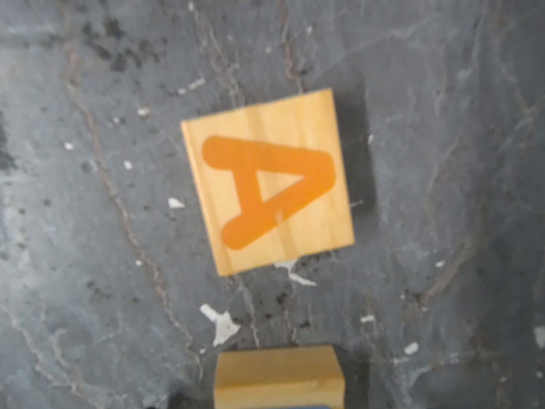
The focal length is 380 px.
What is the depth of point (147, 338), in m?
0.093
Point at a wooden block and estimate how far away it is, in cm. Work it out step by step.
Pixel: (265, 152)
Opposite edges: (255, 105), (292, 258)
Apparent size = sqrt((292 - 255)**2 + (258 - 105)**2) = 157 px
True size ~ 2.9 cm
Distance = focal length * true size / apparent size = 380 * 2.9 / 157 = 7.0 cm
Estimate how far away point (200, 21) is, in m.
0.078
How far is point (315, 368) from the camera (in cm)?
9.0
